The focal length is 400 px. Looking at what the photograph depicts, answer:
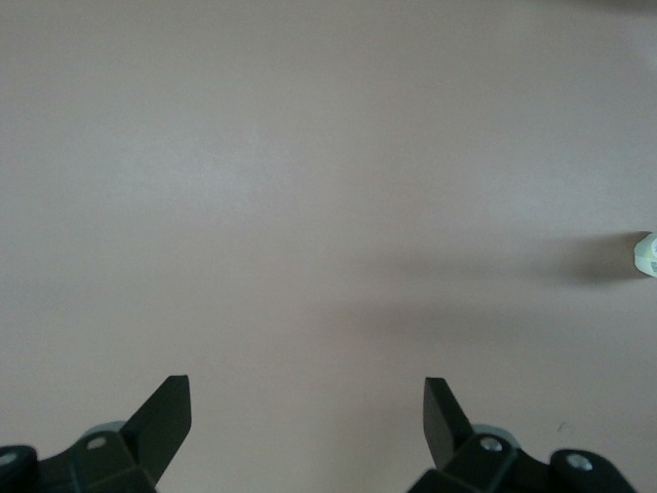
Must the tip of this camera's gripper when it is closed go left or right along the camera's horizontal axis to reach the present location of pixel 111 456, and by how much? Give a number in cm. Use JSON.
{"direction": "left", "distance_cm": 4.6}

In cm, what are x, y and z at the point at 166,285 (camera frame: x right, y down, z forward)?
(-26.0, 5.4, 62.5)

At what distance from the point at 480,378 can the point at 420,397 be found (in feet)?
0.34

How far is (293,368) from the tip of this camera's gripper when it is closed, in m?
0.50

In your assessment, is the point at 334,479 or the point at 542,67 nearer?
the point at 542,67

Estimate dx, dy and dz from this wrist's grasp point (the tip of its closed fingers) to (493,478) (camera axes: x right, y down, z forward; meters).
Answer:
(0.049, -0.008, -0.071)

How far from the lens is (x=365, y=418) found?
2.145 ft

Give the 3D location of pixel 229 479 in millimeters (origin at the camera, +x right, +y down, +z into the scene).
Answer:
(-171, 382, 661)

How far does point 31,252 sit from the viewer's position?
0.62 meters

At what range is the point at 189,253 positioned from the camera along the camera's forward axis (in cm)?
62.1

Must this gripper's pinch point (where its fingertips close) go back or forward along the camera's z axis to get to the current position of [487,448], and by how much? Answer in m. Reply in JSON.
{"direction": "back", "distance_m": 0.060}

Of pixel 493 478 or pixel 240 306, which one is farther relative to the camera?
pixel 240 306

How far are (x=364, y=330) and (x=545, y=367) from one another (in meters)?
0.31

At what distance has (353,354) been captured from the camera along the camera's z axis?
0.64 m

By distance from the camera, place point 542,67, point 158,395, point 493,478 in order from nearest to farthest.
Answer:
point 493,478 < point 158,395 < point 542,67

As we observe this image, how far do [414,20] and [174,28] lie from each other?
0.36 meters

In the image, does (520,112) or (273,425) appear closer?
(520,112)

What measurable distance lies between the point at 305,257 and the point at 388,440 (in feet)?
1.10

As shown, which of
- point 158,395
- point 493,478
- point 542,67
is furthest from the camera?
point 542,67

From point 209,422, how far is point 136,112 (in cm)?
50.3

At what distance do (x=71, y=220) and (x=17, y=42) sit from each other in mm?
268

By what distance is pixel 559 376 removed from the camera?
2.138 ft

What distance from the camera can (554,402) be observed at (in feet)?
2.15

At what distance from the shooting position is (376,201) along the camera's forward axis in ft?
2.03

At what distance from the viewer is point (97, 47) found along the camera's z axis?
0.59 meters

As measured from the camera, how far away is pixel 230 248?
24.46 inches

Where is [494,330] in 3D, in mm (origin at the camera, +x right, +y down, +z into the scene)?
(263, 128, 642)
